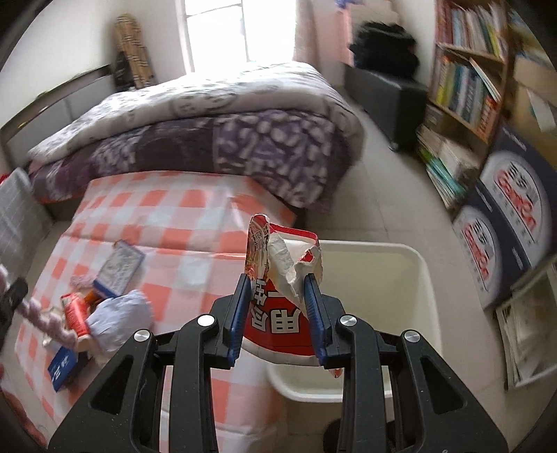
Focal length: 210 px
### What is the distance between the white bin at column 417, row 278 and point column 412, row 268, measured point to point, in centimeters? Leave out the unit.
2.2

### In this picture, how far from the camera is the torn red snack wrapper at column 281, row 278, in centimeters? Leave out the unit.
10.2

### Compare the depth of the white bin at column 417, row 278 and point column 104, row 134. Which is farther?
point column 104, row 134

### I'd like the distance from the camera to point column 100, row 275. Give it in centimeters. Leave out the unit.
24.6

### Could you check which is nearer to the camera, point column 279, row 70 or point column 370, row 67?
point column 279, row 70

